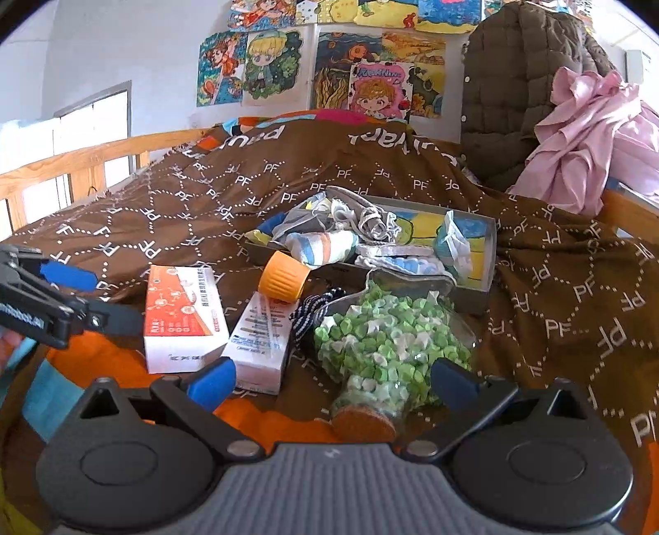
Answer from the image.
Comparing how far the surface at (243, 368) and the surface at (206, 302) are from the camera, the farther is the surface at (206, 302).
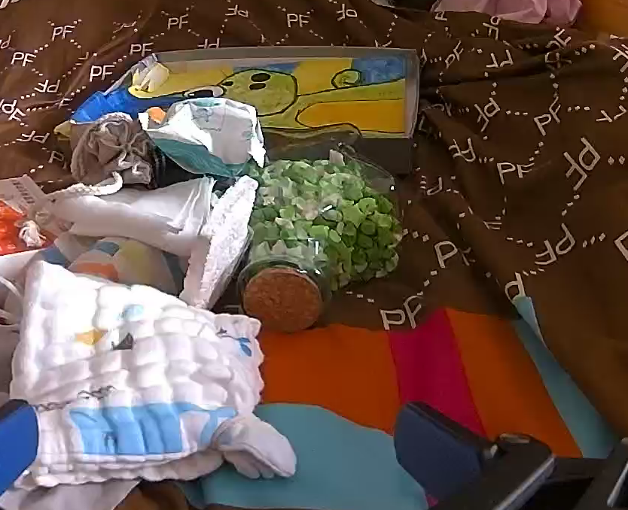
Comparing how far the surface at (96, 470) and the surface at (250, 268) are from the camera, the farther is the surface at (250, 268).
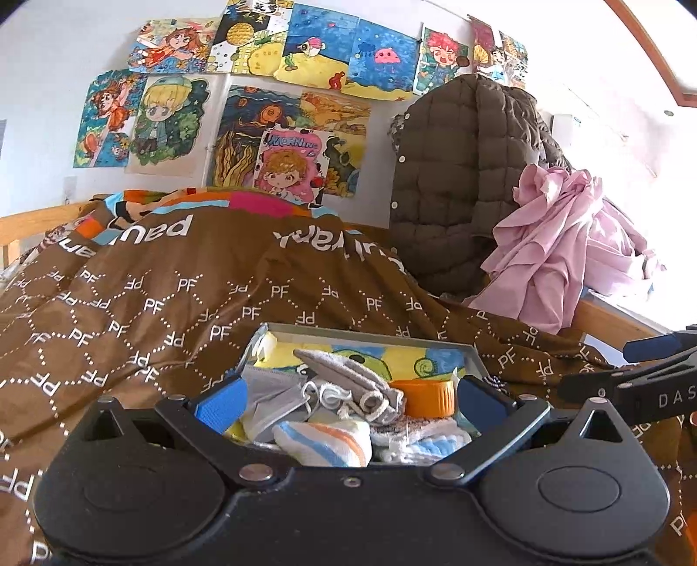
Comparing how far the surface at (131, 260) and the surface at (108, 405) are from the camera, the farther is the surface at (131, 260).
